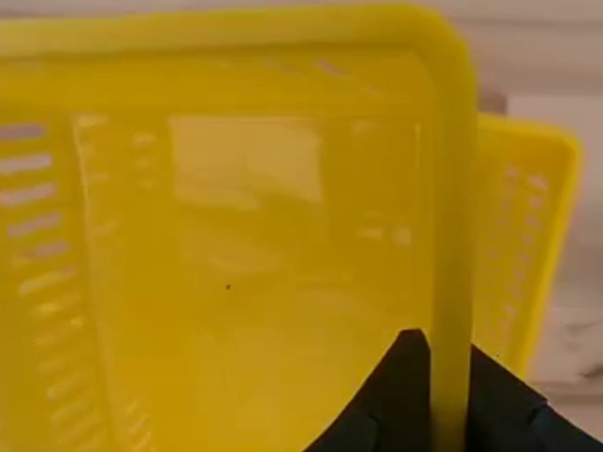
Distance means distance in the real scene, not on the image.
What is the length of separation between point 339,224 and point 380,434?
14.3cm

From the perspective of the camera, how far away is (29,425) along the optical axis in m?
0.183

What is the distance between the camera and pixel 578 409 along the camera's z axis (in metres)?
0.261

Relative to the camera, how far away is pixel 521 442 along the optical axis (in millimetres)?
61

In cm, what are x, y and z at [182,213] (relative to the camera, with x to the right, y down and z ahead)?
(-4.0, -0.4, 21.1)

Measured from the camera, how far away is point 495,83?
0.762 ft

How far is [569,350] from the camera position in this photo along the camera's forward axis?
0.255 metres

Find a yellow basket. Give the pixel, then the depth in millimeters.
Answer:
(148,233), 212 millimeters

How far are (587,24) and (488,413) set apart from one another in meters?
0.208

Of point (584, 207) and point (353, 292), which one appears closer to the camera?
point (353, 292)

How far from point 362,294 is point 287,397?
48 millimetres

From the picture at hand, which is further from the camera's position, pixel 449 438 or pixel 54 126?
pixel 54 126

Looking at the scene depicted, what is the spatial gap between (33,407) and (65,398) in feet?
0.043

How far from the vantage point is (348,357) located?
0.206 meters

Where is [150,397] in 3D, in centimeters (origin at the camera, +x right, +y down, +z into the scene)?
(-5.4, 6.2, 21.9)

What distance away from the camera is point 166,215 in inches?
8.31

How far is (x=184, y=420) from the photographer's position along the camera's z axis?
0.220m

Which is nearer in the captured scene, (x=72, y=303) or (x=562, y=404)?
(x=72, y=303)
